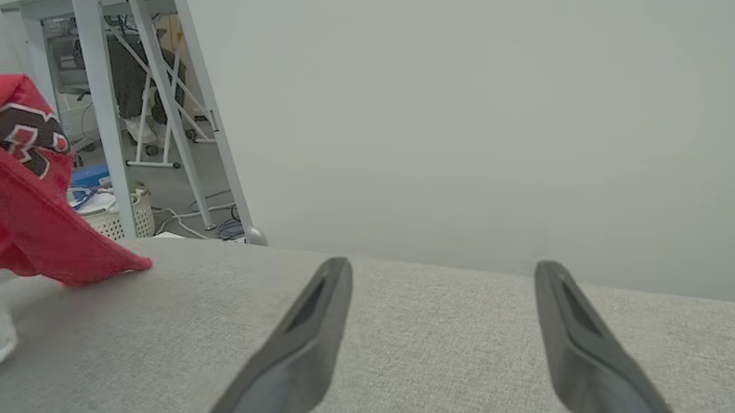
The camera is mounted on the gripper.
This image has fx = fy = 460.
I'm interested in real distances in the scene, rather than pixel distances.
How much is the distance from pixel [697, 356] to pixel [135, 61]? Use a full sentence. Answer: From pixel [697, 356] to pixel [135, 61] it is 2664 millimeters.
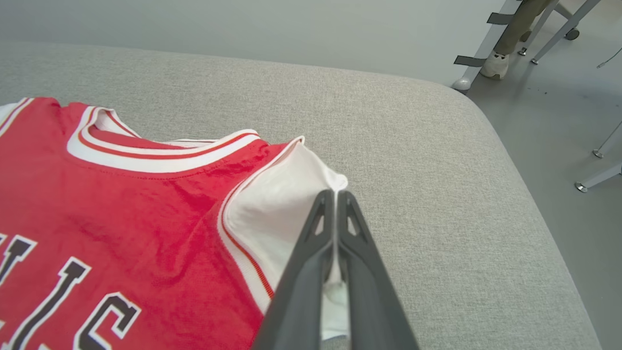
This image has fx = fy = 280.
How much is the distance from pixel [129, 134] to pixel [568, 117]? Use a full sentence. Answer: From pixel [129, 134] to pixel [568, 117] it is 1382 millimeters.
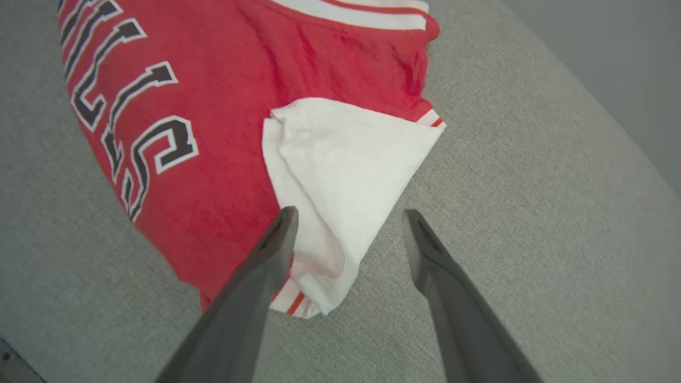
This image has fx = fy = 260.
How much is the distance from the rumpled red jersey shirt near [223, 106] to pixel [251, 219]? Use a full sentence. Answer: From the rumpled red jersey shirt near [223, 106] to pixel [251, 219] it is 56 millimeters.
